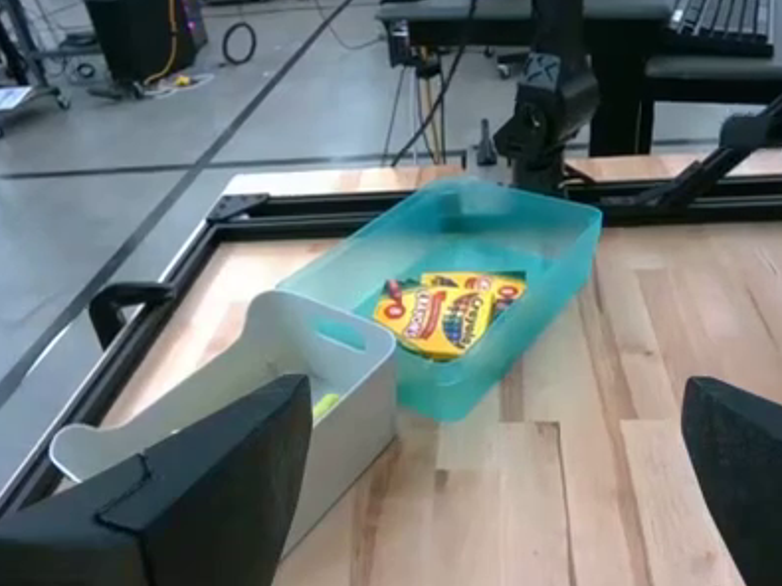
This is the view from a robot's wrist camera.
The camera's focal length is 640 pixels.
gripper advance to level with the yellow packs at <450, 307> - 41.4 cm
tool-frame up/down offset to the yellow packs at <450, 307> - 14.7 cm down
